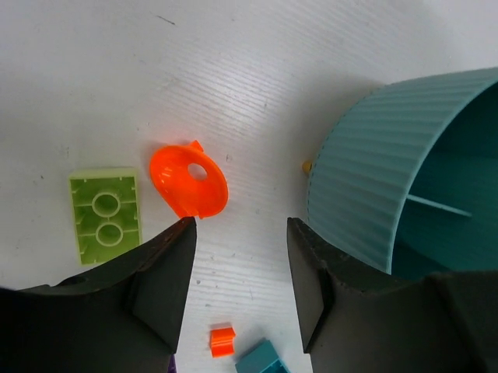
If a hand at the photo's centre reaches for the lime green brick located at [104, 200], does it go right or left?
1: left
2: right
1
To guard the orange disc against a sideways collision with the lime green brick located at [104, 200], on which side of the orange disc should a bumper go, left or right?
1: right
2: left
2
